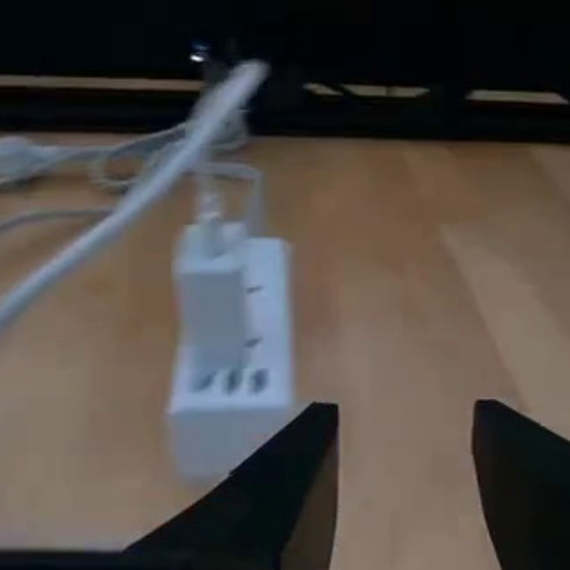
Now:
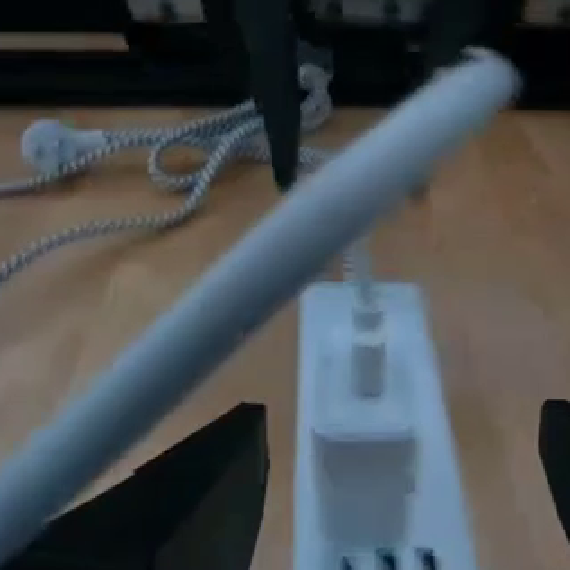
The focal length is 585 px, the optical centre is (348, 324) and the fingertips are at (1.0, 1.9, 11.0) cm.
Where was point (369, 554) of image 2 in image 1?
[223, 371]
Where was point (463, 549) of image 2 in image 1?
[282, 368]
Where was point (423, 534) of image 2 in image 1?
[260, 362]
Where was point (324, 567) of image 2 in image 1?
[193, 377]
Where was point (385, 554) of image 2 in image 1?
[233, 371]
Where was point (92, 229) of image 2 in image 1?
[45, 214]
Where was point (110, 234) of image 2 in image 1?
[60, 218]
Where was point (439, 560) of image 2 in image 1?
[266, 373]
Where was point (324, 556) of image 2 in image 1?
[193, 373]
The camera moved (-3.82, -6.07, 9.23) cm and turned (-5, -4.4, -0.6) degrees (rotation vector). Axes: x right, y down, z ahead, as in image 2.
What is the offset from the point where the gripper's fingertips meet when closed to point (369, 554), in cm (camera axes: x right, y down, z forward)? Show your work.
Same point in image 1: (223, 371)
Lens distortion: small
Corrected for the turn = (223, 371) rotated by (5, 4.4, 0.6) degrees = (269, 318)
Shift in y = 318 - 554 = -236 px
Pixels from centre = 318 - 324 = -6 px
Depth = (focal length × move down - pixels from centre × move ahead) / shift = (585 × (-6.07) - (-6) × 9.23) / (-236) = (-3550.95 - (-55.38)) / (-236) = -3495.57 / (-236) = 14.8 cm
Right of the camera = (x - centre x) × depth / focal length = (369 - 348) × 14.8 / 585 = 0.5 cm
Down from the camera = (y - centre y) × depth / focal length = (554 - 324) × 14.8 / 585 = 5.8 cm
Offset = (right, down, depth) - fingertips = (0.5, 5.8, 14.8) - (1.0, 1.9, 11.0) = (-0.5, 3.9, 3.8) cm
Would the fingertips close on that exact spot? no
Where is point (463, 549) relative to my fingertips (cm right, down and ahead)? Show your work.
Same point in image 1: (282, 368)
Lens distortion: small
Corrected for the turn = (282, 368) rotated by (5, 4.4, 0.6) degrees = (327, 316)
Shift in y = 316 - 549 = -233 px
Pixels from centre = 316 - 324 = -8 px
Depth = (focal length × move down - pixels from centre × move ahead) / shift = (585 × (-6.07) - (-8) × 9.23) / (-233) = (-3550.95 - (-73.84)) / (-233) = -3477.11 / (-233) = 14.9 cm
Right of the camera = (x - centre x) × depth / focal length = (463 - 348) × 14.9 / 585 = 2.9 cm
Down from the camera = (y - centre y) × depth / focal length = (549 - 324) × 14.9 / 585 = 5.7 cm
Offset = (right, down, depth) - fingertips = (2.9, 5.7, 14.9) - (1.0, 1.9, 11.0) = (1.9, 3.8, 3.9) cm
Would the fingertips close on that exact spot? no
